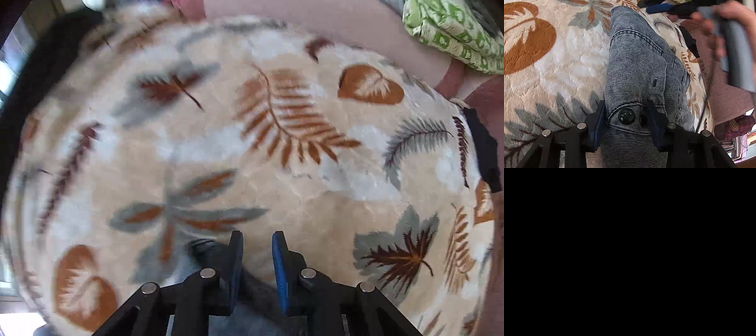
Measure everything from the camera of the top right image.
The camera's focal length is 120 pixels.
I'm curious how wide the dark button at (x=626, y=115) is. Answer in m. Leave out the unit. -> 0.015
Of the dark button at (x=626, y=115) and the pants at (x=640, y=64), which is a longer way from the camera? -> pants
